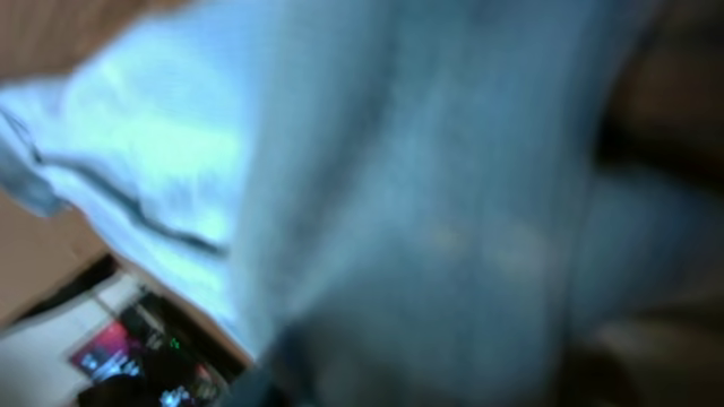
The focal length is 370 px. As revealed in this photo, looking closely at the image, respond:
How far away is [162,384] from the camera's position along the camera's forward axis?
0.504 meters

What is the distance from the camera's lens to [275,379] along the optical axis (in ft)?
0.201

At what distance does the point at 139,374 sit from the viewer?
0.501m

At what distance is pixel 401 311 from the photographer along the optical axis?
0.367 feet
